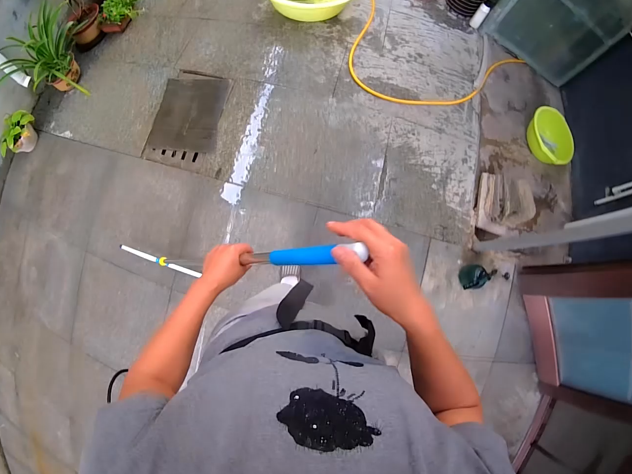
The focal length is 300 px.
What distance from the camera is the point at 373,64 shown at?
1570mm

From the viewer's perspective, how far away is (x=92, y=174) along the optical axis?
137.2 centimetres

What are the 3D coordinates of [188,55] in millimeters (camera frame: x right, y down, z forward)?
(-799, -1123, 1521)

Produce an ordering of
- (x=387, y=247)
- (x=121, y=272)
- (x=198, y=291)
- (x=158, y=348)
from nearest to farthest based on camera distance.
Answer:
1. (x=387, y=247)
2. (x=158, y=348)
3. (x=198, y=291)
4. (x=121, y=272)

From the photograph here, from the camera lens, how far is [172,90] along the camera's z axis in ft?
4.855

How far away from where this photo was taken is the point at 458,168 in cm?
154.3

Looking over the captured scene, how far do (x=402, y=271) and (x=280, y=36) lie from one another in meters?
1.793

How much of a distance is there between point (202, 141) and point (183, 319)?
1267 mm

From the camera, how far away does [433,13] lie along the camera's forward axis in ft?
5.404

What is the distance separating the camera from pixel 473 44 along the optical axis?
1.669 meters

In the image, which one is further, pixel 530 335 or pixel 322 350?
pixel 530 335

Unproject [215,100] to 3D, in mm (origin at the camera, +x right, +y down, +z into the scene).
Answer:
(-586, -791, 1567)

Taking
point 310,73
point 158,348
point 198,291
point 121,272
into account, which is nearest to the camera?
point 158,348

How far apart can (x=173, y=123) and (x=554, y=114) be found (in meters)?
2.472

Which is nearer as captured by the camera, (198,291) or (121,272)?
(198,291)

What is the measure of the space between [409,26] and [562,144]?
1.349 m

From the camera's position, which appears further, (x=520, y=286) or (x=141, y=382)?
(x=520, y=286)

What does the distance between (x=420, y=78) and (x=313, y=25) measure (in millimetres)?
761

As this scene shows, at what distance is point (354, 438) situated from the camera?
0.228m

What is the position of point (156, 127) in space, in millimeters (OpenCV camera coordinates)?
(-917, -607, 1473)

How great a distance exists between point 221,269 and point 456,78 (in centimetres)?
187.7

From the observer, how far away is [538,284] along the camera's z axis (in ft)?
4.808

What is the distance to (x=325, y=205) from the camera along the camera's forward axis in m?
1.458
